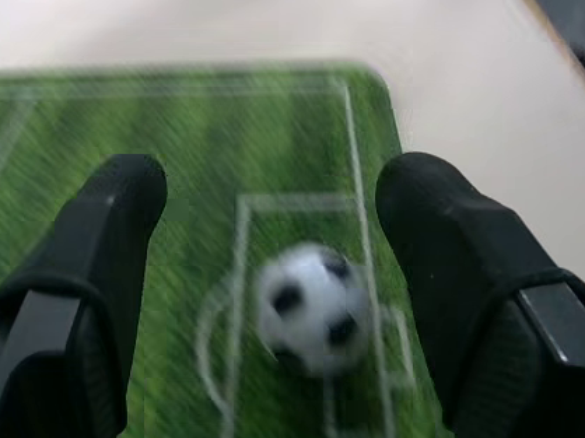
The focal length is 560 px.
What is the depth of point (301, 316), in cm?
10.4
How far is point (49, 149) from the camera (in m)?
0.171
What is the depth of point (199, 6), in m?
0.228
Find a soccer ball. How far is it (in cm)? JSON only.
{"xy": [312, 304], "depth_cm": 10.4}
